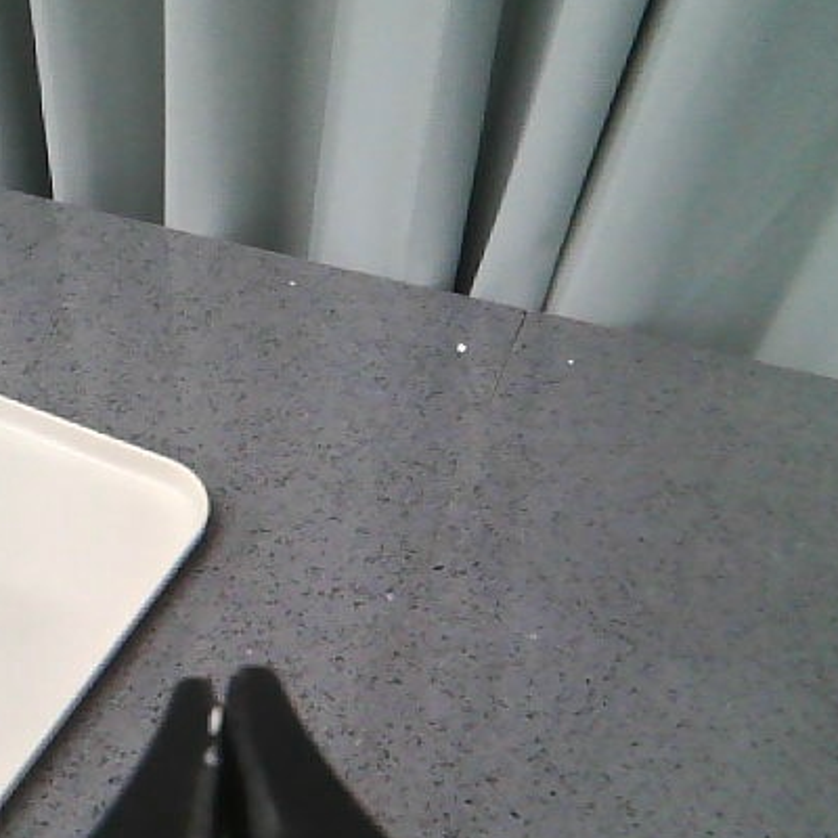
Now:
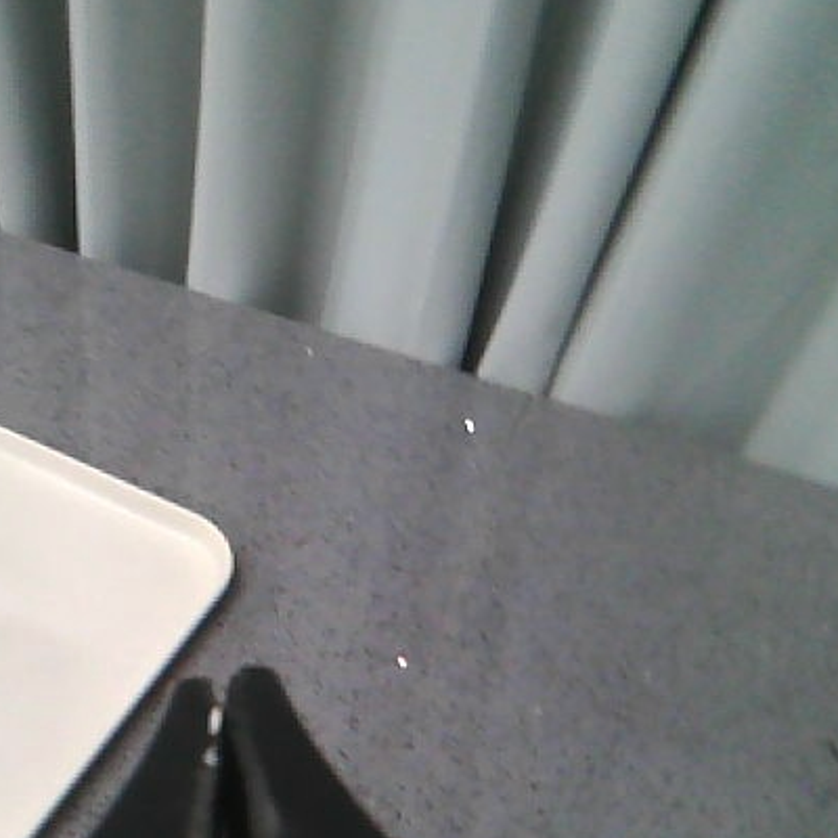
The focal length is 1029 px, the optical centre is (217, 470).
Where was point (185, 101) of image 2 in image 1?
[143, 27]
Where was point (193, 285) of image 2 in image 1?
[171, 224]
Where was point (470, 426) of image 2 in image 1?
[462, 348]
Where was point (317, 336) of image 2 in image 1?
[300, 267]
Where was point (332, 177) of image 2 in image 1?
[301, 94]
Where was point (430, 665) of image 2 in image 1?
[419, 597]
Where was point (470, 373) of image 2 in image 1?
[462, 294]
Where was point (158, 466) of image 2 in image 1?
[133, 412]
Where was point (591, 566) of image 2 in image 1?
[591, 484]
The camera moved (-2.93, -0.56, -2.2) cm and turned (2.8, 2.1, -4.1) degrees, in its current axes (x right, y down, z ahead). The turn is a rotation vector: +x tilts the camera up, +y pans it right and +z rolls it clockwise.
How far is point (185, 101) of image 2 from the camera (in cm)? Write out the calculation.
Match in image 1: (143, 27)
Lens distortion: small
With the camera's turn undone = (143, 27) rotated by (-2.8, -2.1, 4.1) degrees = (136, 79)
Shift in x = 136 - 185 = -49 px
Pixels from centre = 136 - 217 = -81 px
Depth = (focal length * move right - pixels from centre * move ahead) / shift = (1029 * (-2.93) - (-81) * (-2.2)) / (-49) = (-3014.97 - 178.2) / (-49) = -3193.17 / (-49) = 65.2 cm
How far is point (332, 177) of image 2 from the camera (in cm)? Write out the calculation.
Match in image 1: (301, 94)
Lens distortion: small
With the camera's turn undone = (301, 94) rotated by (-2.8, -2.1, 4.1) degrees = (286, 156)
Shift in x = 286 - 332 = -46 px
Pixels from centre = 286 - 217 = 69 px
Depth = (focal length * move right - pixels from centre * move ahead) / shift = (1029 * (-2.93) - 69 * (-2.2)) / (-46) = (-3014.97 - (-151.8)) / (-46) = -2863.17 / (-46) = 62.2 cm
